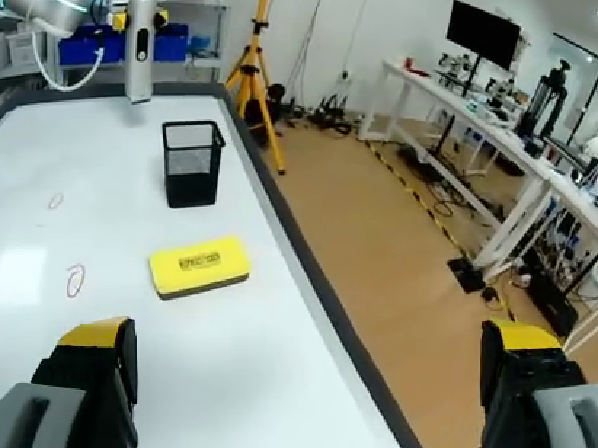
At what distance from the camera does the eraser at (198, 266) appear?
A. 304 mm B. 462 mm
A. 304 mm
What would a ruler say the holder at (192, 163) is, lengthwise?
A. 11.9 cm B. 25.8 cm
A. 11.9 cm
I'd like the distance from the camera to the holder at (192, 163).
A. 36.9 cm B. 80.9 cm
A. 36.9 cm
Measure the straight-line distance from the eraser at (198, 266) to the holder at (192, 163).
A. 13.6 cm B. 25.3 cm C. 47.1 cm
A. 13.6 cm
